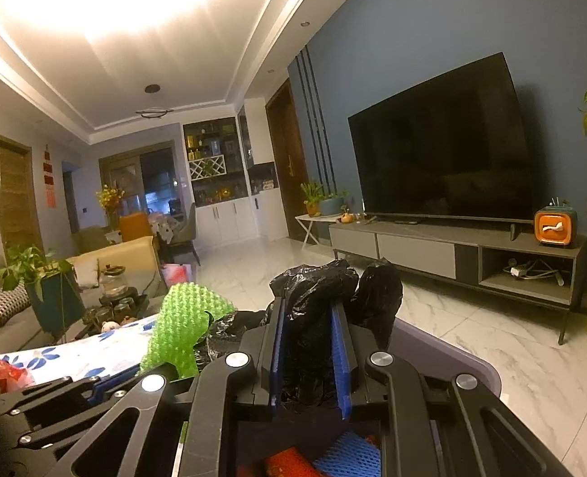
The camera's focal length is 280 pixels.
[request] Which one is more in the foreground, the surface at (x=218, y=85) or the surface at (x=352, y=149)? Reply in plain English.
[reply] The surface at (x=352, y=149) is nearer the lens.
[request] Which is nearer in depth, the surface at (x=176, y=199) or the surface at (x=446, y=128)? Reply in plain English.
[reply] It looks like the surface at (x=446, y=128) is nearer.
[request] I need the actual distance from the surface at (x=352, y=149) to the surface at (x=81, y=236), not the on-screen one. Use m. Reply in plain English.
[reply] Just about 3.00 m.
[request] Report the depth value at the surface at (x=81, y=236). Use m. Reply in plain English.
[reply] The surface at (x=81, y=236) sits about 2.43 m away.
